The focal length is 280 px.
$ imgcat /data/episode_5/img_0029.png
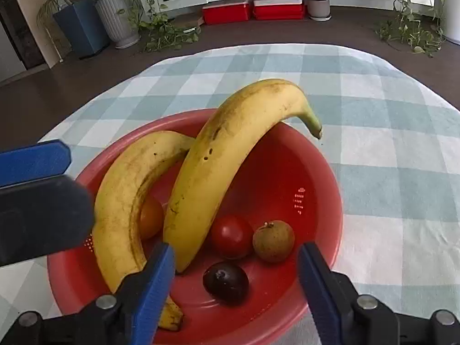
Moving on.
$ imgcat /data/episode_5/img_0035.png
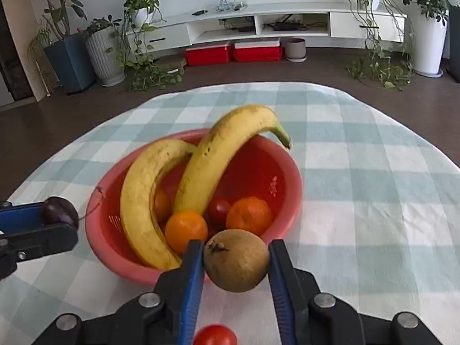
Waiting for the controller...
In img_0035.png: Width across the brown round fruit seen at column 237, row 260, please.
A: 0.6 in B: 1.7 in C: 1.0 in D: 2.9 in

C

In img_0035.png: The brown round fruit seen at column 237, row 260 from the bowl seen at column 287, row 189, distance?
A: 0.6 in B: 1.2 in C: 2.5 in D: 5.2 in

D

